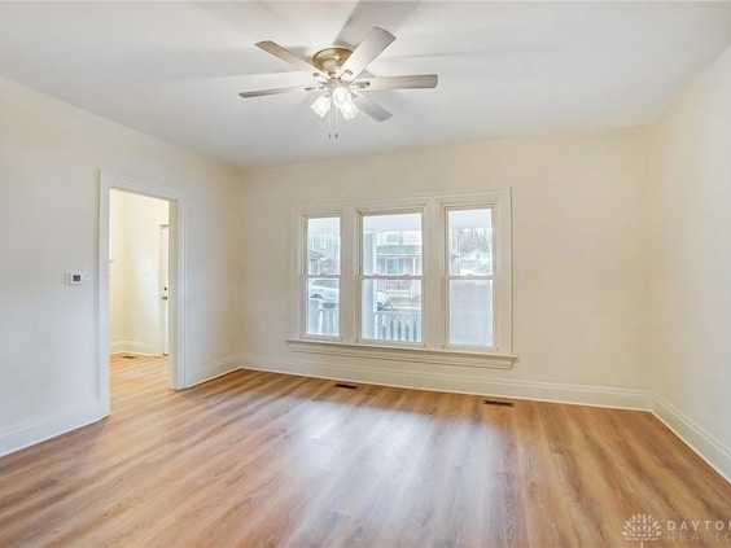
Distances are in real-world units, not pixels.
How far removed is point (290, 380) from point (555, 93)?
12.5ft

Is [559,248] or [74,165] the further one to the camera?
[559,248]

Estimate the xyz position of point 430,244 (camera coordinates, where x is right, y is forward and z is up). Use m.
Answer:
(0.71, 4.30, 0.32)

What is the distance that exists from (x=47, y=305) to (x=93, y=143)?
4.58 ft

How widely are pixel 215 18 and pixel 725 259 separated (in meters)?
3.33

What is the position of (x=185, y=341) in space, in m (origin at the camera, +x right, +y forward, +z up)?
(-1.98, 4.25, -0.74)

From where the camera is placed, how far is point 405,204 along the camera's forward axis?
4.39 m

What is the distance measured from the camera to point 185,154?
4226mm

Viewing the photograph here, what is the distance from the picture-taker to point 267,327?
4.99 meters

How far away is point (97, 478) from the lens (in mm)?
2348

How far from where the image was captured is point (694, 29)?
224 cm

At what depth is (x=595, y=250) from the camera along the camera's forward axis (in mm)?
3785

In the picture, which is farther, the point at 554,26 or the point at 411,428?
the point at 411,428

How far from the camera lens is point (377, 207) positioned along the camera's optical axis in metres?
4.51

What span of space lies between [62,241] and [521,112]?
3868 millimetres

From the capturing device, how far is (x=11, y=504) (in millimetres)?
2071

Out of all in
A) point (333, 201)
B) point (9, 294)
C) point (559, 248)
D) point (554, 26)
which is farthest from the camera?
point (333, 201)

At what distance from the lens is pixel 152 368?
5.00 meters

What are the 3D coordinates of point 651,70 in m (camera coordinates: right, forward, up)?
(1.90, 2.69, 1.36)

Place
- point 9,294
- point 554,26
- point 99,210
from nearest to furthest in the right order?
point 554,26
point 9,294
point 99,210

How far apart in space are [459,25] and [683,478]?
2.99 m

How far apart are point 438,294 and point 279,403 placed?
1986 millimetres
